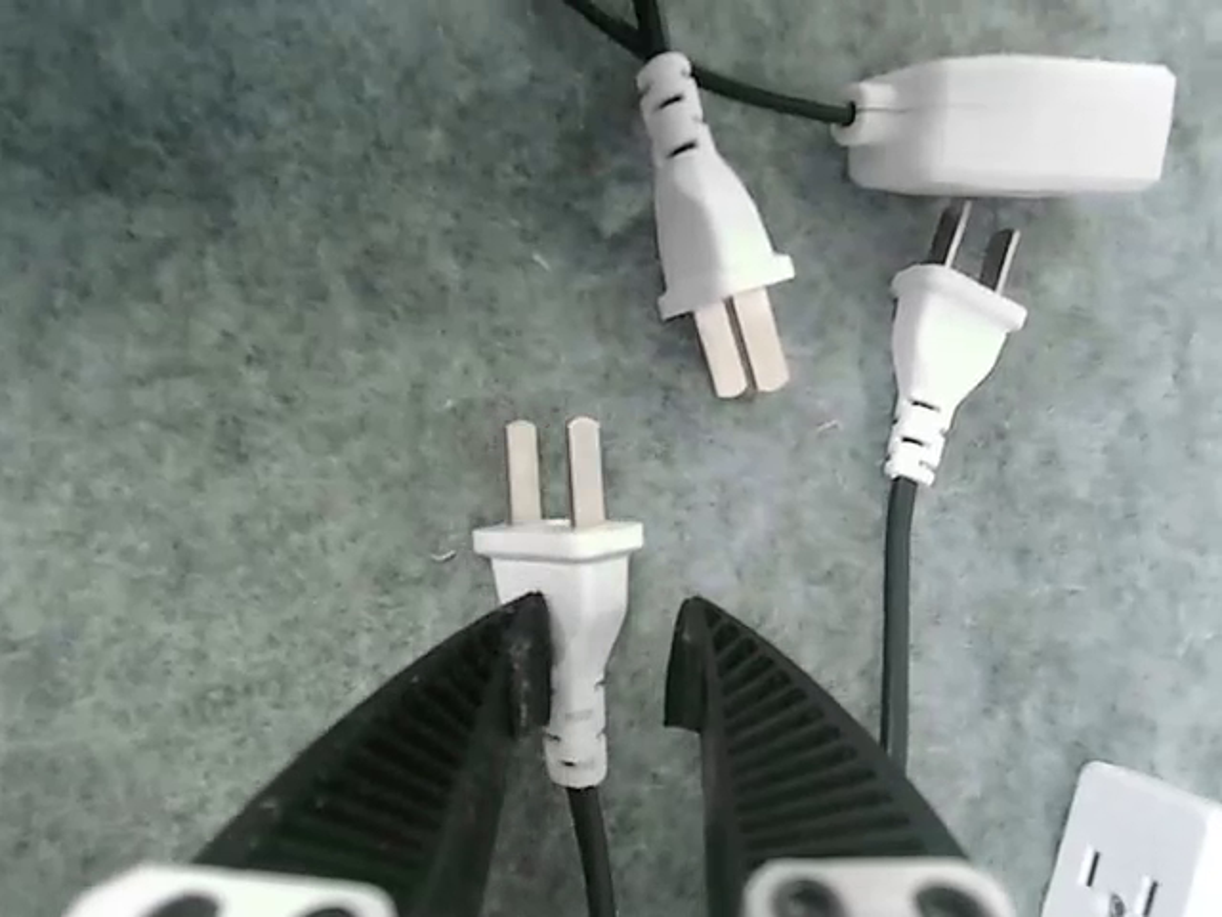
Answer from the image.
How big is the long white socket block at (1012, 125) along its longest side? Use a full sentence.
In real life, the long white socket block at (1012, 125) is about 5.5 centimeters long.

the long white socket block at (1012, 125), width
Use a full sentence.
To fit around the long white socket block at (1012, 125), the fingers should spread 2.2 centimeters.

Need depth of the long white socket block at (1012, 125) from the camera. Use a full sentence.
The photo places the long white socket block at (1012, 125) at a depth of 13.8 centimeters.

